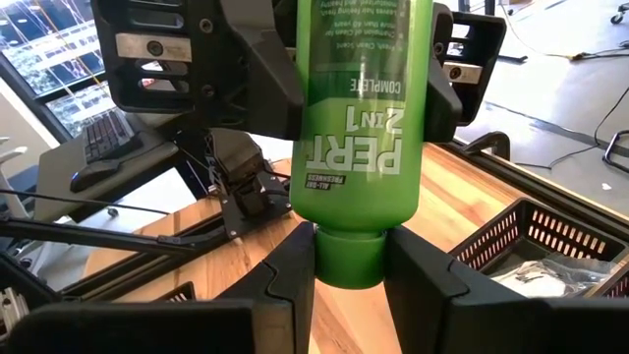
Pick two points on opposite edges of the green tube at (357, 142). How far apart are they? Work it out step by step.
Real size ~ 3.3 cm
Opposite edges: (299, 141), (420, 145)
Apparent size = sqrt((420 - 299)**2 + (145 - 141)**2) = 121 px
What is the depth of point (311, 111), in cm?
8.5
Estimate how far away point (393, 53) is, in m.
0.081
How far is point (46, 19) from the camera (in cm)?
268.3
